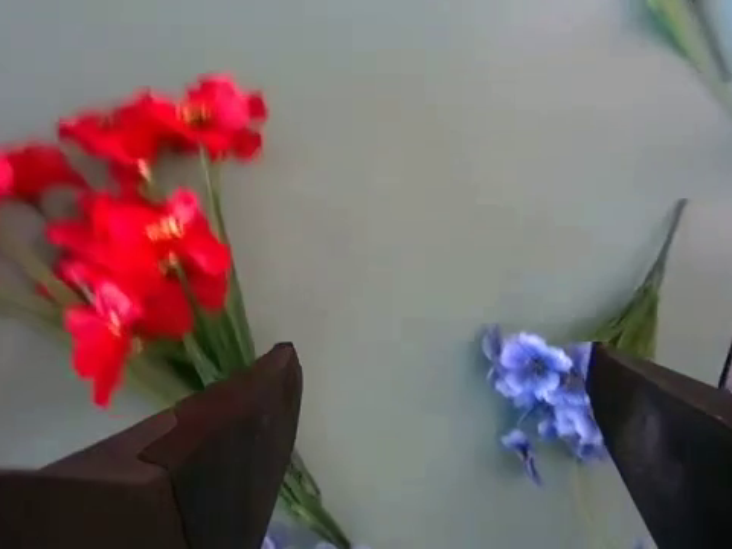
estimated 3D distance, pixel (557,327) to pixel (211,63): 24.9 cm
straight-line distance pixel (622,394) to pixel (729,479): 2.6 cm
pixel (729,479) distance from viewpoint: 6.3 cm
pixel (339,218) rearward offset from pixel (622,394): 15.5 cm
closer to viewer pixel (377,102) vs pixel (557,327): pixel (377,102)
